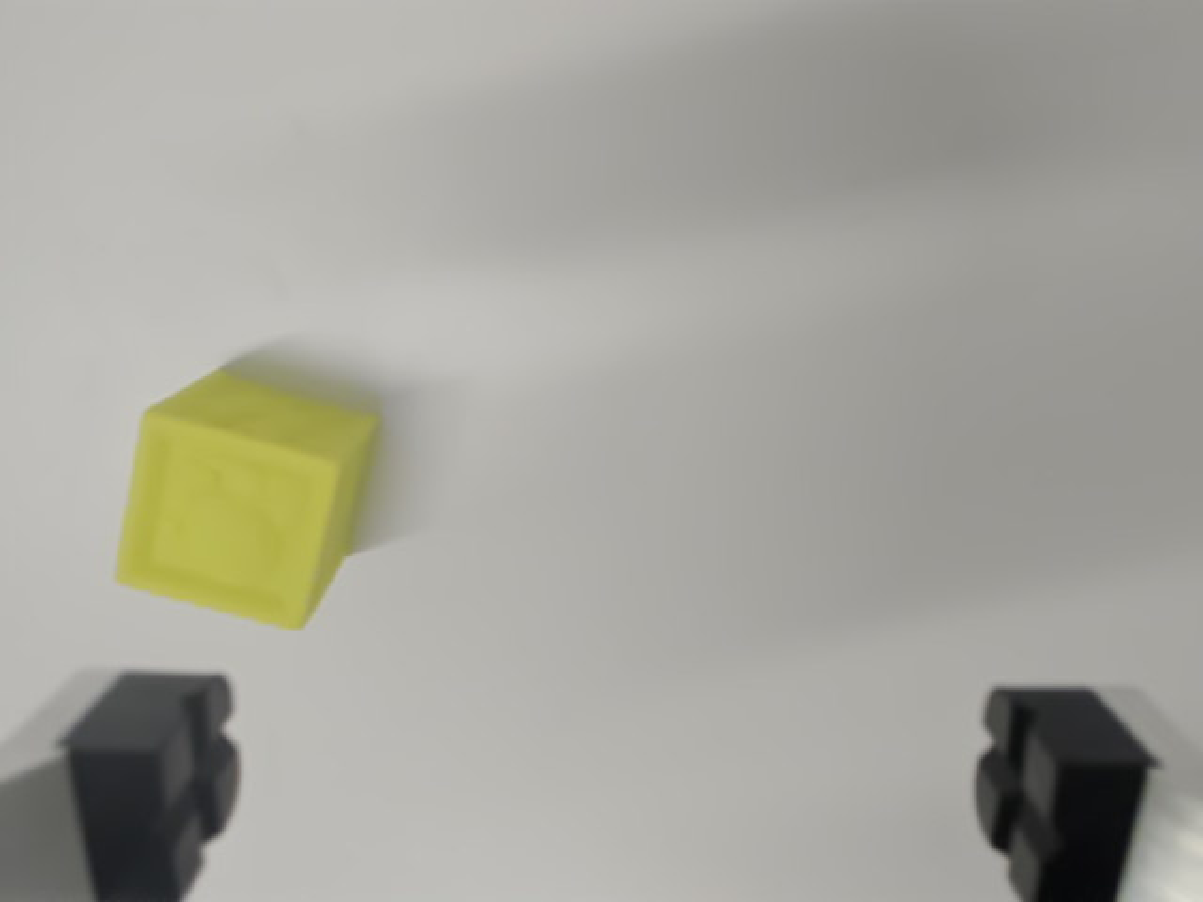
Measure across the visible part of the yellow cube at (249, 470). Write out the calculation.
True size ~ 7.1 cm
Endpoints: (214, 606), (271, 388)
Apparent size = sqrt((271 - 214)**2 + (606 - 388)**2) = 225 px
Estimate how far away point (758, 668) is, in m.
0.344
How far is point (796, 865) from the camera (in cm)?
36.7
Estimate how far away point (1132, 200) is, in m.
0.300
